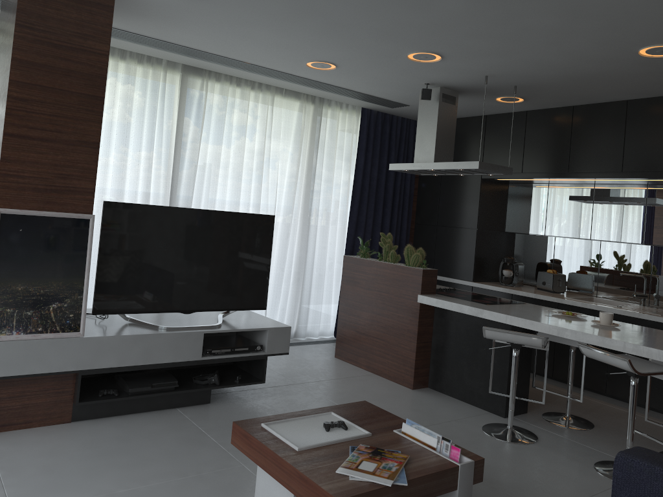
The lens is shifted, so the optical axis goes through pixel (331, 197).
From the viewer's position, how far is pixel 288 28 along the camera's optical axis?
12.6 feet

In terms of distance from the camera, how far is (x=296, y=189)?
19.3ft

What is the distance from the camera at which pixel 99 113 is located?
3.34m

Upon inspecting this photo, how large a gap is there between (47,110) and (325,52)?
6.59 feet

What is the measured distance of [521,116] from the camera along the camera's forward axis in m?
5.77

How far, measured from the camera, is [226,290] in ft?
13.2

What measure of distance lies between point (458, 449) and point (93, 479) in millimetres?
1683

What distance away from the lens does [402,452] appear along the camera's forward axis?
2.45 m

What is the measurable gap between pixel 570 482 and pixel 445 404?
1252 mm

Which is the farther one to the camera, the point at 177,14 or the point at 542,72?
the point at 542,72

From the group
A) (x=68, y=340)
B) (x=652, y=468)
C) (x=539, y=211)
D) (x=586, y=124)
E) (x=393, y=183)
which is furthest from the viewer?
(x=393, y=183)

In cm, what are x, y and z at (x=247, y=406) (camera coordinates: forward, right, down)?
(384, -56, 140)

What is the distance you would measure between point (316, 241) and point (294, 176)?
2.56 feet

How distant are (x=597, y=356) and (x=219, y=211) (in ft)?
8.35

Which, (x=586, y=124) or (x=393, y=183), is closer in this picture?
(x=586, y=124)

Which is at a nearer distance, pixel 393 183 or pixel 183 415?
pixel 183 415

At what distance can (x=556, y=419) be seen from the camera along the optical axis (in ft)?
13.5

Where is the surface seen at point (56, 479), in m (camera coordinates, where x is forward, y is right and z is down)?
(2.63, -1.27, 1.30)

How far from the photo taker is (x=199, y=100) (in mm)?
5271

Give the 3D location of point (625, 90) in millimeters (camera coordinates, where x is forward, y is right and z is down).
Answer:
(4656, 2390, -868)

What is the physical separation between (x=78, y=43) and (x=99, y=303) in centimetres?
155

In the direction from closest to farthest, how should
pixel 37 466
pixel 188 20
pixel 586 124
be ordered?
1. pixel 37 466
2. pixel 188 20
3. pixel 586 124

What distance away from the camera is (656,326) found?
180 inches
